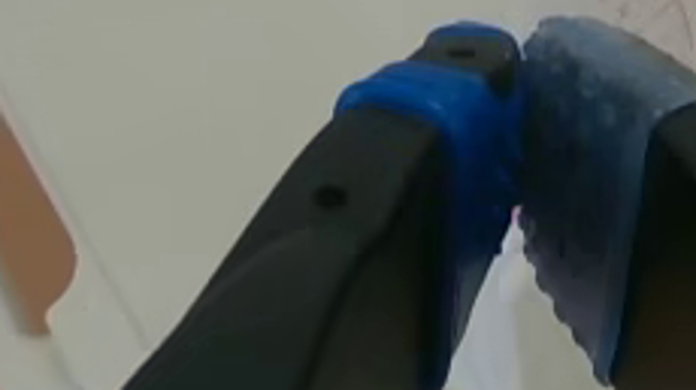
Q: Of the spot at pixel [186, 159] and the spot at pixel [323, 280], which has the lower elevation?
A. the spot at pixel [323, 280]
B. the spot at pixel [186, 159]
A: B
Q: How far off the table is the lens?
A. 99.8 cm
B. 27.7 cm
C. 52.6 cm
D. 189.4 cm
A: B
